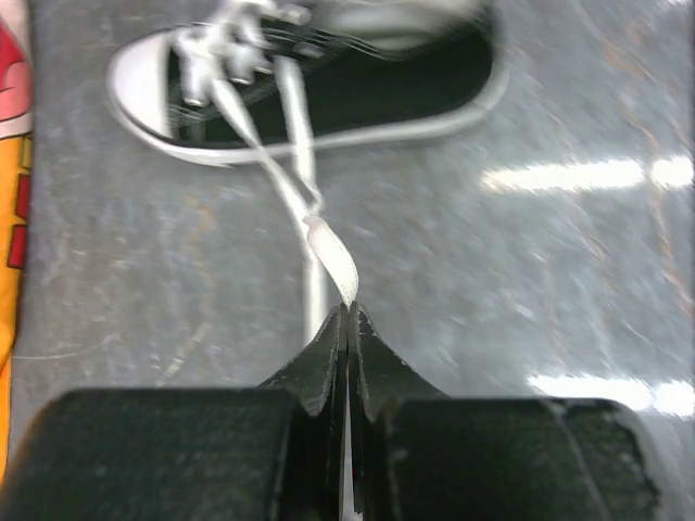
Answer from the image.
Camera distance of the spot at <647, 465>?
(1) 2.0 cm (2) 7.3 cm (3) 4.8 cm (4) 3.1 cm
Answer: (4) 3.1 cm
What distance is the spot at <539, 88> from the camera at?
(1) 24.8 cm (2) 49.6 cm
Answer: (1) 24.8 cm
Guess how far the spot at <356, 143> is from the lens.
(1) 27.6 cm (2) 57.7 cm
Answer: (1) 27.6 cm
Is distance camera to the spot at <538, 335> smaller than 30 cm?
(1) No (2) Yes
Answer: (2) Yes
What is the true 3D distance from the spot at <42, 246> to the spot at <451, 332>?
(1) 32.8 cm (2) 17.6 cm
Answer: (1) 32.8 cm
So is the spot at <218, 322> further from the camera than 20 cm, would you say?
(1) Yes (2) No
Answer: (1) Yes
